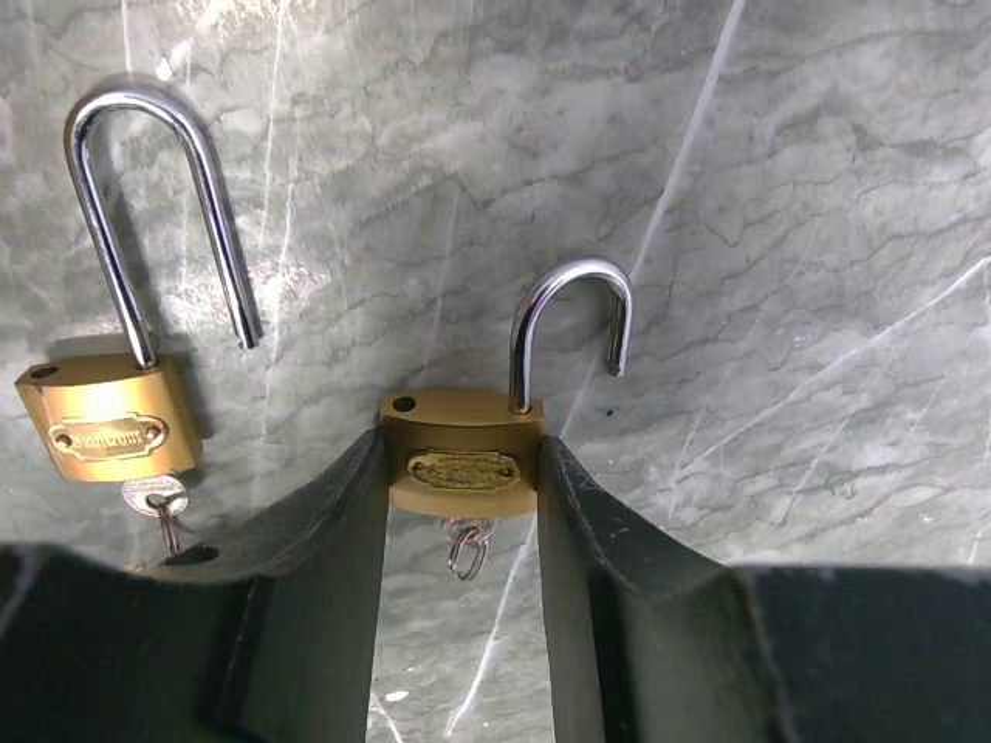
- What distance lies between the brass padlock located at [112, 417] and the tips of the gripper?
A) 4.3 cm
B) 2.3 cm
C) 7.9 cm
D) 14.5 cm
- C) 7.9 cm
